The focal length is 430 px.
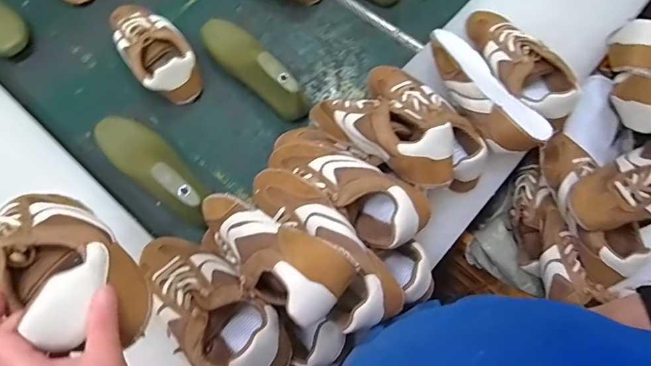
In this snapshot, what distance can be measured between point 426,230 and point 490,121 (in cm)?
17.9

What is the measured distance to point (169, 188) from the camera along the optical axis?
60.4 cm

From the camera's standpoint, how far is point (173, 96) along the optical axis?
73.7 centimetres

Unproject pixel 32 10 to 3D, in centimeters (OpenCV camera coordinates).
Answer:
(-55.9, -33.0, 82.4)

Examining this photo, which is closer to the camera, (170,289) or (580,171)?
(170,289)

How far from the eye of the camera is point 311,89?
2.481 feet

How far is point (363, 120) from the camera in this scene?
0.562 meters

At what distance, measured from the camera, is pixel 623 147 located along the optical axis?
701mm

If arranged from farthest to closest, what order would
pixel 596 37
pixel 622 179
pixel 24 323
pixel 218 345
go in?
pixel 596 37
pixel 622 179
pixel 218 345
pixel 24 323

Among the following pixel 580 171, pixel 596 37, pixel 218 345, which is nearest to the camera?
pixel 218 345

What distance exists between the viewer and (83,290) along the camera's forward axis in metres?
0.307

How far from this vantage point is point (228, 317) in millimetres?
512

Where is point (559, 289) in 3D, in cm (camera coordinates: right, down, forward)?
(33.8, 15.4, 60.7)

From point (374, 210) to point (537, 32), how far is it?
0.625 m

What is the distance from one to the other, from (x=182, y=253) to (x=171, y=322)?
87 millimetres

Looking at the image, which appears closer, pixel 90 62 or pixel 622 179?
pixel 622 179

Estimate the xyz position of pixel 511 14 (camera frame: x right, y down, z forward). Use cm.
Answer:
(40.3, -36.5, 91.9)

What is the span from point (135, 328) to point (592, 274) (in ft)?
1.967

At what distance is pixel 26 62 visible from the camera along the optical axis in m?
0.777

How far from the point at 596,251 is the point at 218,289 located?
1.660 feet

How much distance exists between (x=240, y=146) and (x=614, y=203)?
56.3 cm

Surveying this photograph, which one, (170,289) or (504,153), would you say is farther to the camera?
(504,153)

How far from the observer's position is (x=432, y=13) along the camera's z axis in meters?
0.831
